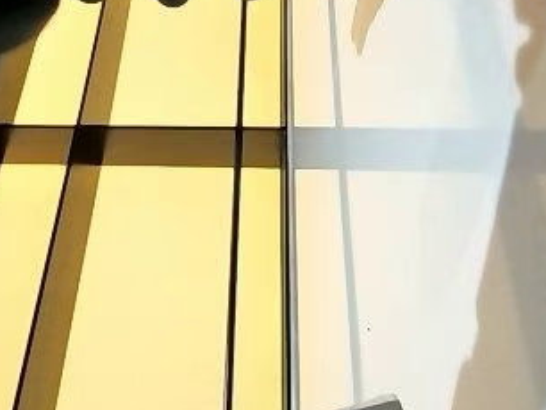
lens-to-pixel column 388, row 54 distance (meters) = 0.125
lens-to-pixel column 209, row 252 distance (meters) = 0.609
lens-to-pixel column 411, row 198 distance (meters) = 0.107
